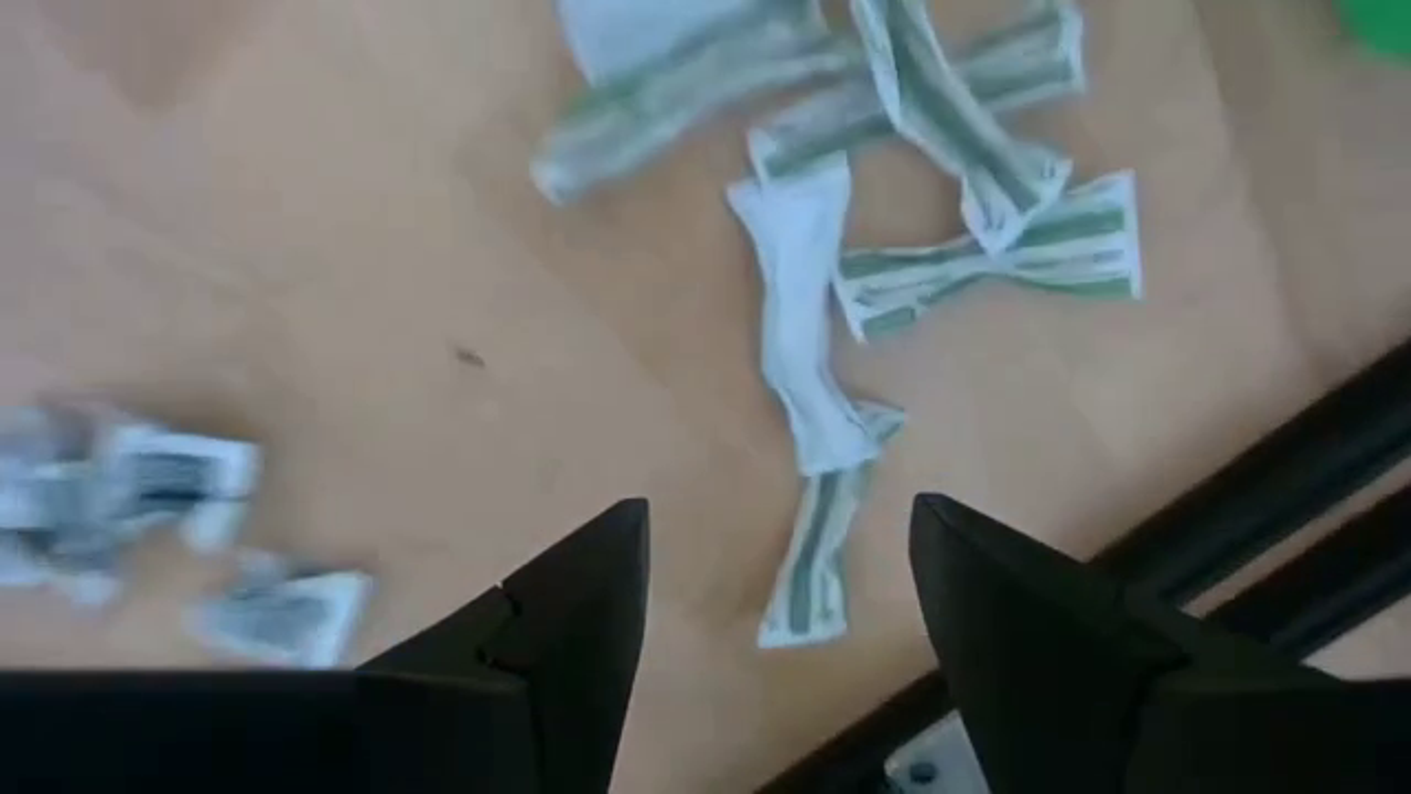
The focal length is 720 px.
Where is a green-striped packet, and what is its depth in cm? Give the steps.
Location: (1074, 256)
Opposite edges: (835, 281), (1138, 233)
Size in the image = sqrt((1138 - 835)**2 + (281 - 233)**2) = 307 px
Real size ~ 9.2 cm
Depth = focal length * real size / size in the image = 720 * 9.2 / 307 = 21.6 cm
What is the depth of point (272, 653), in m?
0.22
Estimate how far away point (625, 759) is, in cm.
26.1
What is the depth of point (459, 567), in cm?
22.4
